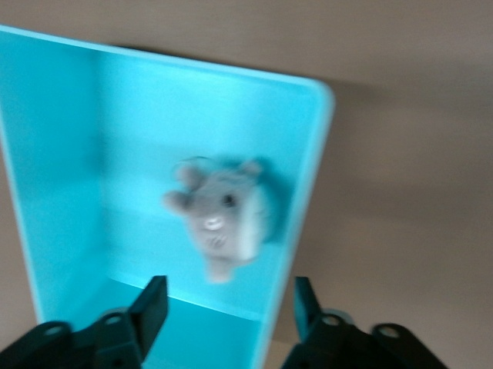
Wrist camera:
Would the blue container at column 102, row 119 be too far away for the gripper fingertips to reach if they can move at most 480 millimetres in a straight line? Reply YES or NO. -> NO
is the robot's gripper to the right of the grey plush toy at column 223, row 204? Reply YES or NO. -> YES
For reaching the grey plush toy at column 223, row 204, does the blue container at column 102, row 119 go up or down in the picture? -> down
